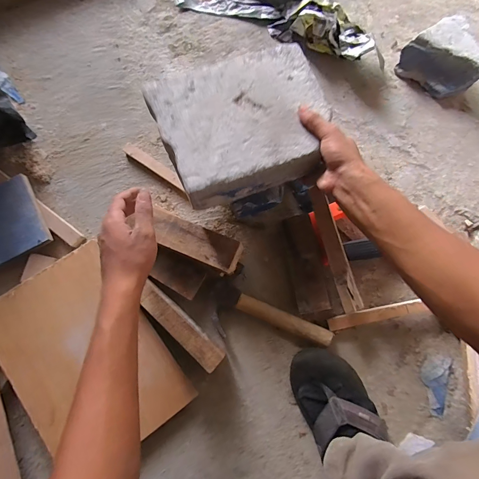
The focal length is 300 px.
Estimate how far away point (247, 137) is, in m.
0.42
